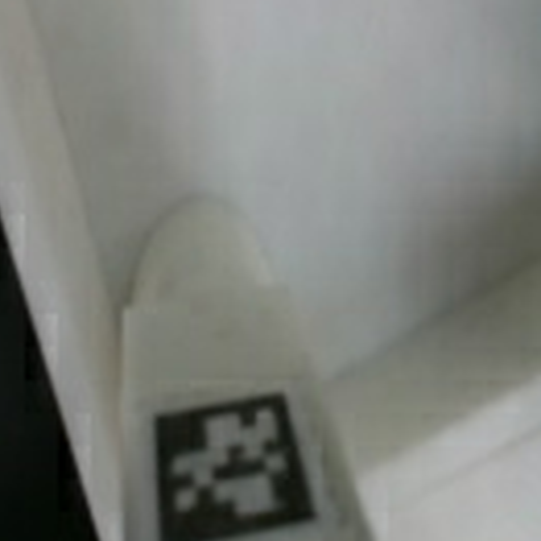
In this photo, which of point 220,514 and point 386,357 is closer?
point 220,514

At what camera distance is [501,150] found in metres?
0.147

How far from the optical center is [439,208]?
14.9cm

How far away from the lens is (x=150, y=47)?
0.136 m

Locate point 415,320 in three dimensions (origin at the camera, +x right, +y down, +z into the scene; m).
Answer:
(0.034, 0.007, 0.154)

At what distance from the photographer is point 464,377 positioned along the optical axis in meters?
0.138

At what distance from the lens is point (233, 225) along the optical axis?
0.141m

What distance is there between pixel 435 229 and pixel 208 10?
58 mm

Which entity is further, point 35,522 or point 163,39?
point 35,522

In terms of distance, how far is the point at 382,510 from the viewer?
134 millimetres

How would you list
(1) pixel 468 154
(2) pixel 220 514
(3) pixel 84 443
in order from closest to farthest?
(2) pixel 220 514
(3) pixel 84 443
(1) pixel 468 154

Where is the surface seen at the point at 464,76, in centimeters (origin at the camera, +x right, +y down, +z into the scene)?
(4.2, -2.4, 14.3)

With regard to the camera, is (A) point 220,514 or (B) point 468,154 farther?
(B) point 468,154

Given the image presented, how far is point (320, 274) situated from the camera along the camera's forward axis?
0.150 meters

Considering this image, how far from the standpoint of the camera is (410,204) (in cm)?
14.8

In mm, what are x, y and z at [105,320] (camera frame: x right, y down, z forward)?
(-36, 6, 141)

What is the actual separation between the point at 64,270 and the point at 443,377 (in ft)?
0.261

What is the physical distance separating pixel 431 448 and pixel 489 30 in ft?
0.171

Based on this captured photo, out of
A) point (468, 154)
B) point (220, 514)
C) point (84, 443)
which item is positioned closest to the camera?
point (220, 514)

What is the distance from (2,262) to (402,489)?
0.091 m

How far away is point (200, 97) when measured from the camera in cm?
13.9
